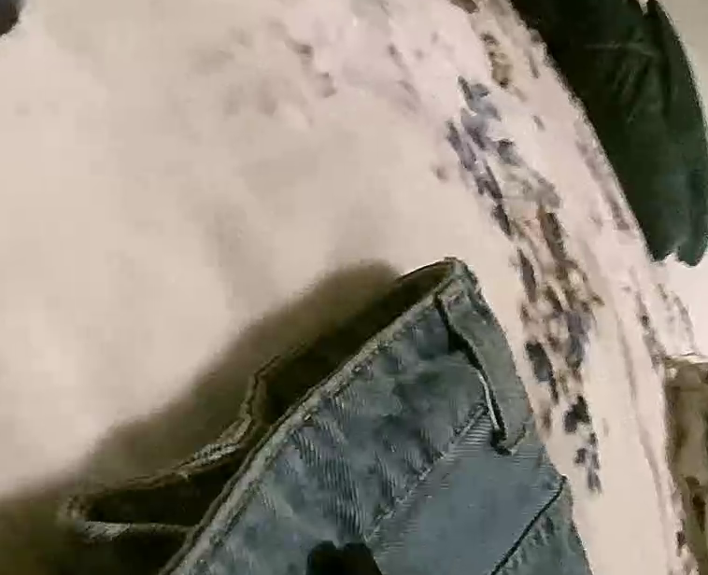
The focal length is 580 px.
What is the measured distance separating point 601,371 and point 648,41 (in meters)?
1.128

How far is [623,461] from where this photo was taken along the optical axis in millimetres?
329

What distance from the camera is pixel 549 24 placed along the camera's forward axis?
1127mm

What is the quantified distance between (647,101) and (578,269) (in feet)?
3.124

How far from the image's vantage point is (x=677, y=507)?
0.420 m

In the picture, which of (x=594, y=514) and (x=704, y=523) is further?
(x=704, y=523)

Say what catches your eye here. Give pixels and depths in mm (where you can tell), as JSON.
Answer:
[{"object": "dark green cushion", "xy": [621, 71], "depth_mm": 1100}, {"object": "pants", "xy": [358, 481]}, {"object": "blanket", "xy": [42, 173]}]

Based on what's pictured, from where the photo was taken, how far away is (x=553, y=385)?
27.3 cm

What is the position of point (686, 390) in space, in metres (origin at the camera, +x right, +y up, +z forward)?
(0.361, -0.086, 0.542)

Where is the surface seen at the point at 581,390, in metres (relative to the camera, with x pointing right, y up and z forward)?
(0.128, -0.050, 0.303)

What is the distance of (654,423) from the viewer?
43.1 cm

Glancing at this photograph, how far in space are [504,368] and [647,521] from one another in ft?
0.781

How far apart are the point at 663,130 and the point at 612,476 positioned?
3.549 feet

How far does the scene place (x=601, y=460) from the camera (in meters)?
0.294

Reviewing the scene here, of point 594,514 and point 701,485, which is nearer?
point 594,514

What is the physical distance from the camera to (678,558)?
385 millimetres

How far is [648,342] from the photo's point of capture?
0.530 metres

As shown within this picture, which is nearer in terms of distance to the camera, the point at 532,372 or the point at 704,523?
the point at 532,372
